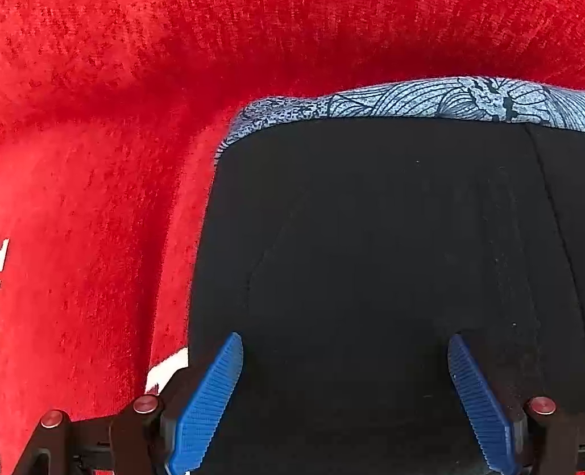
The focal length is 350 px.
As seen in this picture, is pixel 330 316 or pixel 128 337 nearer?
pixel 330 316

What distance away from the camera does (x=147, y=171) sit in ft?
0.83

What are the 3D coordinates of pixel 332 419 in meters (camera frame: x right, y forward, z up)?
(0.012, 0.105, -0.060)

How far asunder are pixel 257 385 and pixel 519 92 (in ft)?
0.59

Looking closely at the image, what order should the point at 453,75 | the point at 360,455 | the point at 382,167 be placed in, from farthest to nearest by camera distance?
the point at 453,75
the point at 382,167
the point at 360,455

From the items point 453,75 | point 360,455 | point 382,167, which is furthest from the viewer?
point 453,75

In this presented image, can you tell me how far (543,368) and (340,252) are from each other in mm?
89

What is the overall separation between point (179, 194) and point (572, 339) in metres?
0.25

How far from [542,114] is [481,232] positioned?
83 millimetres

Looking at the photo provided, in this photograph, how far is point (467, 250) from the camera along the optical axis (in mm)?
120

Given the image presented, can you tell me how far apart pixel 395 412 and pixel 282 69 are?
215mm

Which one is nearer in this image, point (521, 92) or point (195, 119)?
point (521, 92)

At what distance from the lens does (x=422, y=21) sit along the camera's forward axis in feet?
0.56

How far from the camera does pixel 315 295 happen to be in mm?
125

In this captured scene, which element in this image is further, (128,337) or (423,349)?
(128,337)

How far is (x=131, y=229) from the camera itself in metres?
0.24

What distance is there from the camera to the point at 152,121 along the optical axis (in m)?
0.26

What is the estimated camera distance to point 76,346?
0.669ft

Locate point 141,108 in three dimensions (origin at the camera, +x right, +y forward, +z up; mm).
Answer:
(-125, 254, 103)

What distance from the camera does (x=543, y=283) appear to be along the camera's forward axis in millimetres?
108

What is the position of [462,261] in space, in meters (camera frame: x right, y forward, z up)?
(0.062, 0.118, -0.009)

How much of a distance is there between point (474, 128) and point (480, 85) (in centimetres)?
2.8

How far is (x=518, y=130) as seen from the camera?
13.6 cm
